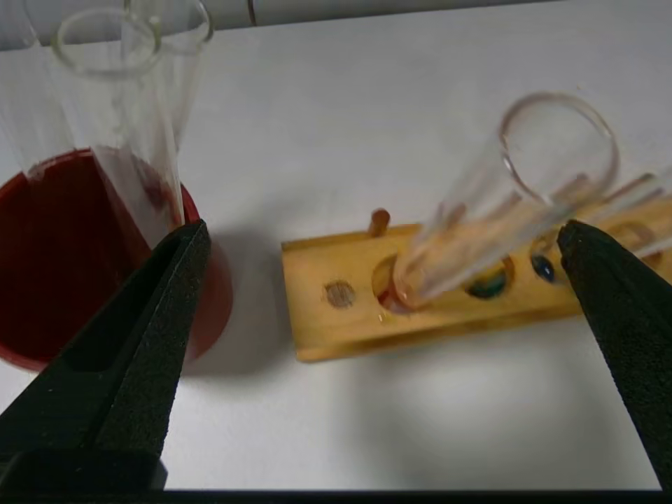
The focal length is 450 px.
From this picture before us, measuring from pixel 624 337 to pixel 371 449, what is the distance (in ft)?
0.525

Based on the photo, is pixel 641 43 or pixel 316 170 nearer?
pixel 316 170

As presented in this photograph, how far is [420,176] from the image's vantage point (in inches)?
10.59

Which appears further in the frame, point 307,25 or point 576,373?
point 307,25

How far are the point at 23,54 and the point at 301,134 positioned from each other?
0.166 m

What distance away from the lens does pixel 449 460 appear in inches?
8.77

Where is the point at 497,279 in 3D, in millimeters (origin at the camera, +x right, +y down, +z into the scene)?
(59, 10, 163)

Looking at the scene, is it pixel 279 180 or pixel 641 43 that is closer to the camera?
pixel 279 180

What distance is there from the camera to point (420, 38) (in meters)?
0.301

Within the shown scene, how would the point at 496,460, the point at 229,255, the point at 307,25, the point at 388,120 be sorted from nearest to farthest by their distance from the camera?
1. the point at 496,460
2. the point at 229,255
3. the point at 388,120
4. the point at 307,25

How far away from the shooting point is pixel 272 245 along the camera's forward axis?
255mm

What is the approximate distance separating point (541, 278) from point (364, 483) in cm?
13.3

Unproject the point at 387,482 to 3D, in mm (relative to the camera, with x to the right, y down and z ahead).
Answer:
(25, 113, 220)

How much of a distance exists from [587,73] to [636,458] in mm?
236

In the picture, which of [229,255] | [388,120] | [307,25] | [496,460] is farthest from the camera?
[307,25]

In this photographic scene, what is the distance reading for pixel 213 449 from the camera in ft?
0.733

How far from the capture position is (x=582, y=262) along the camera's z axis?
0.357ft

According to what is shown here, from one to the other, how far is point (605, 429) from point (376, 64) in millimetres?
251

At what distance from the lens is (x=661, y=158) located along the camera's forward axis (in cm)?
27.6

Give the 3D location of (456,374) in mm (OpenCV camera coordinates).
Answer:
(63, 64, 235)

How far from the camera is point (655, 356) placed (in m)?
0.082

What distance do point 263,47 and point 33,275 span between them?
7.83 inches

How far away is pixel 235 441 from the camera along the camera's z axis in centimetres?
22.5
